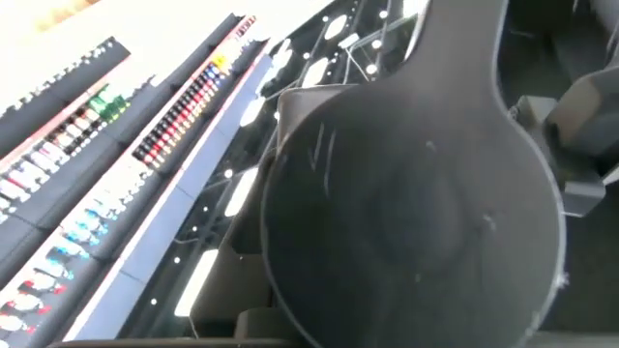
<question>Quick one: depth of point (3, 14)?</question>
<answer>57.4 centimetres.</answer>
